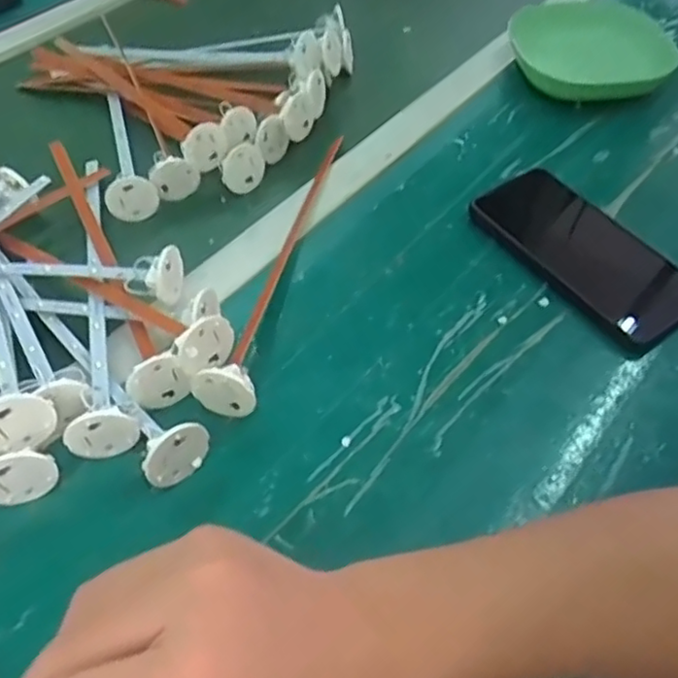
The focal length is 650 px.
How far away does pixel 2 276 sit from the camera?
0.45m

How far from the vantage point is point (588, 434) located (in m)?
0.38

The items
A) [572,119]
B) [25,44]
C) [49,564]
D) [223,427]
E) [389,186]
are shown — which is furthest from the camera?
[25,44]

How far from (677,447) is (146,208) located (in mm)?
413

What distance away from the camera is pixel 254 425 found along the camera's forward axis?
38.7cm

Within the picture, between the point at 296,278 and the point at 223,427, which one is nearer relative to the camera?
the point at 223,427

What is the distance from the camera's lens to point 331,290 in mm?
451

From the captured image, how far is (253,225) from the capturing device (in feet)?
1.65

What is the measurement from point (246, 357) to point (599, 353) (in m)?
0.23

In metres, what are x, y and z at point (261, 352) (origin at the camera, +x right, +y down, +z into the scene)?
(-0.050, 0.008, 0.418)

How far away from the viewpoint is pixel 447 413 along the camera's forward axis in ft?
1.28

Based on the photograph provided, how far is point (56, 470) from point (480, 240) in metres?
0.32

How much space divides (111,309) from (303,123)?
23.8 cm

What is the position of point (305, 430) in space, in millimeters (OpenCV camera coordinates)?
(-20, 54, 383)

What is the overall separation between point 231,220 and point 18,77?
327 millimetres

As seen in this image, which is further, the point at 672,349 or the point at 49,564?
the point at 672,349

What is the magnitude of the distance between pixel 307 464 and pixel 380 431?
0.05 m

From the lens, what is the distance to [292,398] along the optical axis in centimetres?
39.6

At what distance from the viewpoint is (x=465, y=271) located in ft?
1.52

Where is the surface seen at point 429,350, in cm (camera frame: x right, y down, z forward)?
(5.9, 0.7, 41.6)

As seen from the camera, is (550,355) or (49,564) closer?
(49,564)

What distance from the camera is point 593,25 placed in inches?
25.82

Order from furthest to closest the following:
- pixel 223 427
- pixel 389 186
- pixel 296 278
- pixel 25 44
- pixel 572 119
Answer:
pixel 25 44 → pixel 572 119 → pixel 389 186 → pixel 296 278 → pixel 223 427
